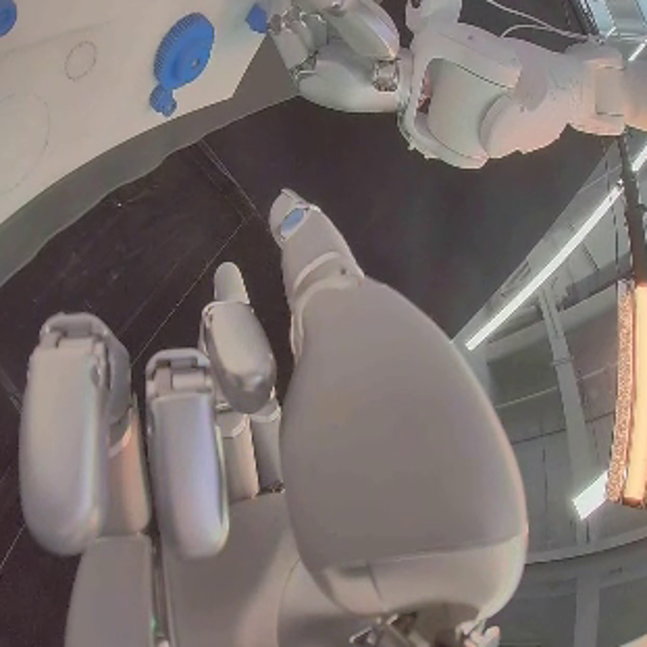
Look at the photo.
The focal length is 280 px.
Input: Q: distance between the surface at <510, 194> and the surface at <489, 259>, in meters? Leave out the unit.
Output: 0.252
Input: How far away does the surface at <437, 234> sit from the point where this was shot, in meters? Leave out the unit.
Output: 1.090
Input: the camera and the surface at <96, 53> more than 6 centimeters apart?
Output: yes
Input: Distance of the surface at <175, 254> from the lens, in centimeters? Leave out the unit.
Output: 71.1
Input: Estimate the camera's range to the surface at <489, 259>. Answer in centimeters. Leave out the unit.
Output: 114.6
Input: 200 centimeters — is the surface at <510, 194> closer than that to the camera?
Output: yes
